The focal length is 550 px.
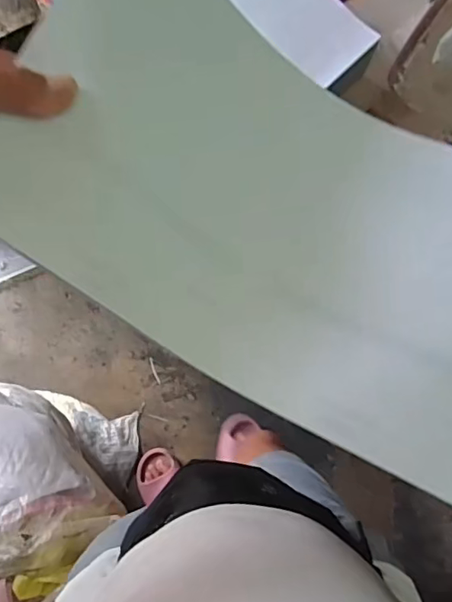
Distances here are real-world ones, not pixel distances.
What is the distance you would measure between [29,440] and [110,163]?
0.717 metres

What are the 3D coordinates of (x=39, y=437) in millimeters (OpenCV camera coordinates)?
(-330, 245, 910)

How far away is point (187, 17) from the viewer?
0.337m

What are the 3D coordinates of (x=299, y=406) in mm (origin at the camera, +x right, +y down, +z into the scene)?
(40, 64, 317)

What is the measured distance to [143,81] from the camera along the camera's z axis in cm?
31.4

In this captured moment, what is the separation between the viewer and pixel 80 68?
30.1 centimetres

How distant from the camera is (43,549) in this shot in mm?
755

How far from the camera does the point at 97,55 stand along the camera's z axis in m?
0.303

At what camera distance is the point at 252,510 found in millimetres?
481

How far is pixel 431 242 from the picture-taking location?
0.347 meters

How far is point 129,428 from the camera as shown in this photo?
142.2 centimetres

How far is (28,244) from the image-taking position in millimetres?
291

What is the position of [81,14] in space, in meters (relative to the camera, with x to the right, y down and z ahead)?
(-0.078, -0.145, 0.301)

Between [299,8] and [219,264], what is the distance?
0.406 m
